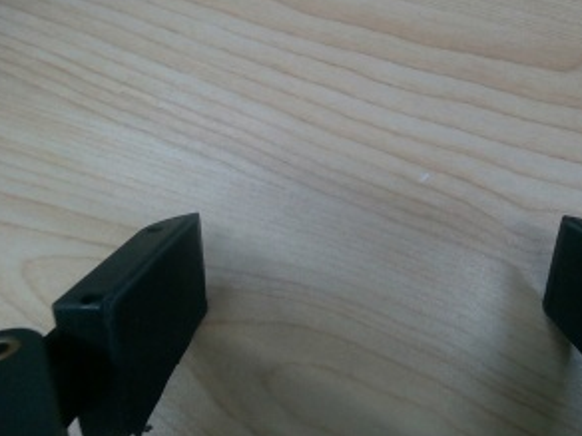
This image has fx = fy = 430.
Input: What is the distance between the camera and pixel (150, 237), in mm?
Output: 82mm
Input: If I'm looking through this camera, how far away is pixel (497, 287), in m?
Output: 0.101m
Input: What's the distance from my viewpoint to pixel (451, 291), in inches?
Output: 4.0in
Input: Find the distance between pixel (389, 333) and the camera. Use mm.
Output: 99mm
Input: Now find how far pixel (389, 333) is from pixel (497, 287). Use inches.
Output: 1.1in
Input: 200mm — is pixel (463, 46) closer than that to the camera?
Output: yes
